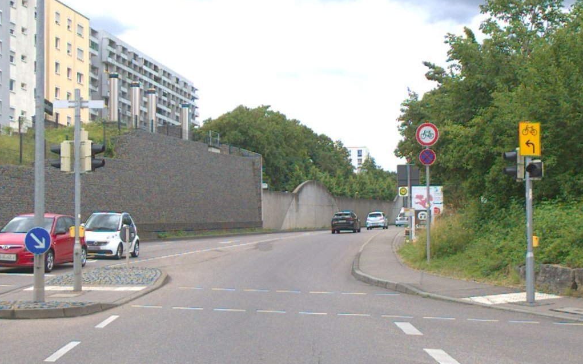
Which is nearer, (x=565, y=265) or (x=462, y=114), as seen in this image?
(x=565, y=265)

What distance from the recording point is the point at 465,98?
102 feet

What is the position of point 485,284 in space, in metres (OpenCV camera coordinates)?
(4.16, 2.10, 19.98)

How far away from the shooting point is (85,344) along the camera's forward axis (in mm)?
10443

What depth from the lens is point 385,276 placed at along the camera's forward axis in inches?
838

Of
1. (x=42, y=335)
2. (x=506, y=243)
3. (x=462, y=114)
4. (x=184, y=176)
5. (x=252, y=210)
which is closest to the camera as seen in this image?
(x=42, y=335)

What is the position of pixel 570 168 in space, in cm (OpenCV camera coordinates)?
(677, -32, 2278)

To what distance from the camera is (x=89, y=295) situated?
1630 centimetres

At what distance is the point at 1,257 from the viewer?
22.9 m

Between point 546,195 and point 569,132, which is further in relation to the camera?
point 546,195

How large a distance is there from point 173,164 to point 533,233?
4021 centimetres

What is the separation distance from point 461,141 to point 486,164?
3.04ft

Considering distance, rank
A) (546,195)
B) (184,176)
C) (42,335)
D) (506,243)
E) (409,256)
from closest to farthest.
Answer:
(42,335), (506,243), (546,195), (409,256), (184,176)

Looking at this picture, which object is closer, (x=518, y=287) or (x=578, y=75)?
(x=518, y=287)

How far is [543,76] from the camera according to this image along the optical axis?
23.1 metres

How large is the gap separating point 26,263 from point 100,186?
84.5ft

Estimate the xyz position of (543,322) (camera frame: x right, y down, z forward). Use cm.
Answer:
(401, 214, 1481)

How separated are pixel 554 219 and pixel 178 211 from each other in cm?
4042

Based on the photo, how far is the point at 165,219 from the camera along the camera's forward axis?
5673 centimetres

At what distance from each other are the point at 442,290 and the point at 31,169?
88.1 ft

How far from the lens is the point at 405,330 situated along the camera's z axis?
12942mm

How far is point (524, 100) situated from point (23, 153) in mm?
26917

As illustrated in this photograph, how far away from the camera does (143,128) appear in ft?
183
